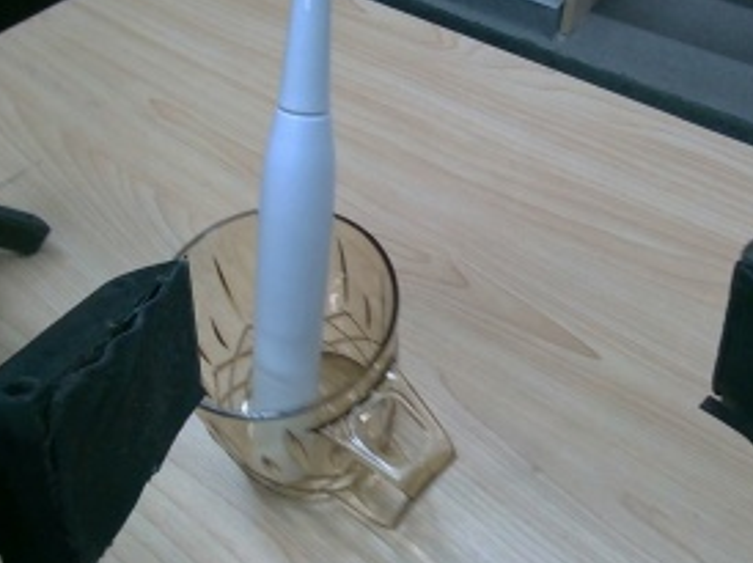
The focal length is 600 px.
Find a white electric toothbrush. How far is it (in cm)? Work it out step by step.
Position in the image: (295, 212)
Edge pixels: (265, 164), (333, 168)
Span in the image = √((333 - 265)² + (168 - 164)²) = 68 px
Real span ≈ 2.0 cm
Distance from the camera = focal length · real span / span in the image = 600 · 2.0 / 68 = 17.6 cm
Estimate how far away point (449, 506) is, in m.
0.241
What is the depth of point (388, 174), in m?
0.354
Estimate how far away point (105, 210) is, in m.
0.337
